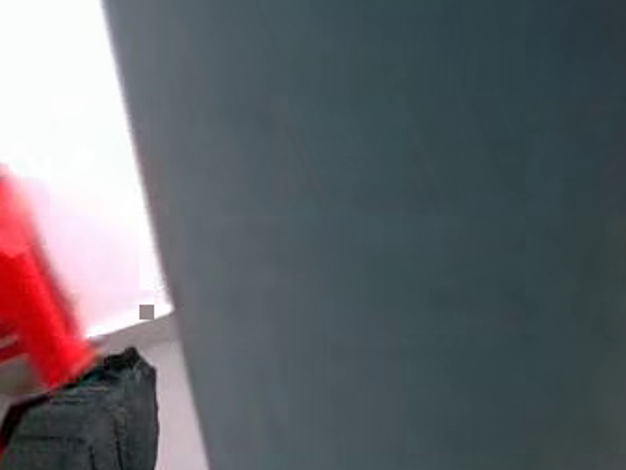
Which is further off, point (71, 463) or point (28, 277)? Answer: Point (28, 277)
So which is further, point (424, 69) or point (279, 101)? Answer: Point (279, 101)
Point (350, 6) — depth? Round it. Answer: 4 centimeters
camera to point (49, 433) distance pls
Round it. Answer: 8 centimeters
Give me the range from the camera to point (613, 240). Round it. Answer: 4 centimeters
